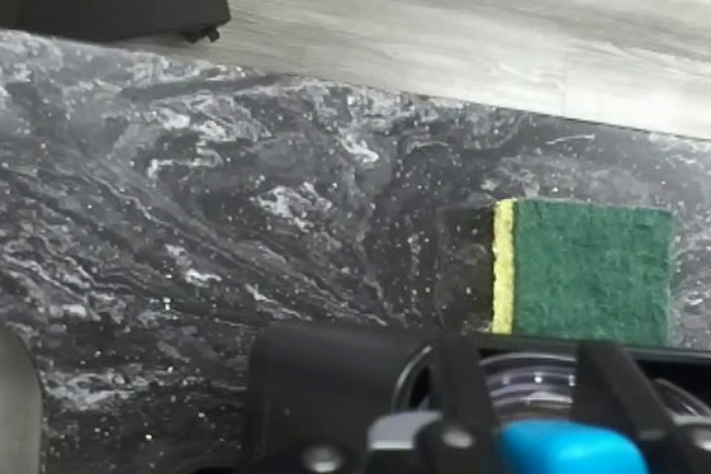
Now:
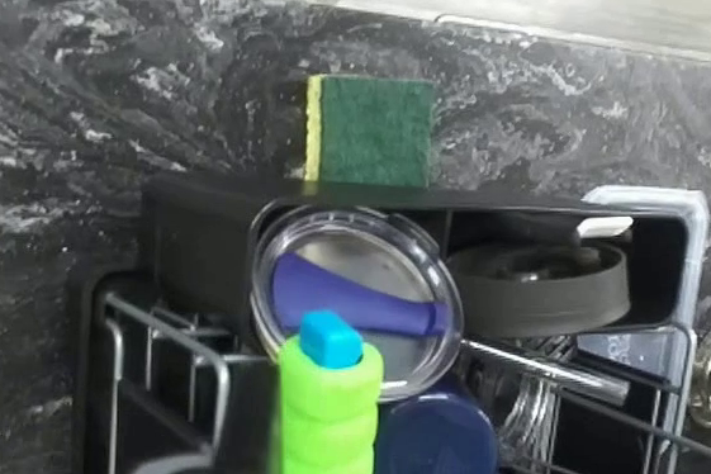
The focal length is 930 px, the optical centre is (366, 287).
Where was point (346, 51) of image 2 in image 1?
[547, 170]
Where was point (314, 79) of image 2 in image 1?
[504, 204]
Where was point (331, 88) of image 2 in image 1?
[528, 215]
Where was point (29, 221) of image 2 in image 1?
[101, 395]
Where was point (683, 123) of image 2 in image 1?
out of view
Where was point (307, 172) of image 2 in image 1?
[495, 332]
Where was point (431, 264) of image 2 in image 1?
out of view
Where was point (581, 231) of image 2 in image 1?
out of view
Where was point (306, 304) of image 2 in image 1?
out of view
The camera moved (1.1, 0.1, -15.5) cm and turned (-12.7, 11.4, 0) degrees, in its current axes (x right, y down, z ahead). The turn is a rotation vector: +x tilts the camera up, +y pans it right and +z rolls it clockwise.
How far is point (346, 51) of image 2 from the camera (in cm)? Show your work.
Match in image 1: (547, 170)
Lens distortion: small
With the camera's turn undone = (547, 170) rotated by (12.7, -11.4, 0) degrees = (364, -45)
Parallax in y = -45 - 51 = -96 px
Pixels from centre = -45 - 287 = -332 px
Depth = (focal length * move down - pixels from centre * move ahead) / parallax = (930 * 0.1 - (-332) * (-15.5)) / (-96) = (93 - 5146) / (-96) = -5053 / (-96) = 52.6 cm
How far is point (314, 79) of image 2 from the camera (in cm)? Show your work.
Match in image 1: (504, 204)
Lens distortion: small
With the camera's turn undone = (504, 204) rotated by (12.7, -11.4, 0) degrees = (319, -10)
Parallax in y = -10 - 79 = -89 px
Pixels from centre = -10 - 287 = -297 px
Depth = (focal length * move down - pixels from centre * move ahead) / parallax = (930 * 0.1 - (-297) * (-15.5)) / (-89) = (93 - 4603.5) / (-89) = -4510.5 / (-89) = 50.7 cm
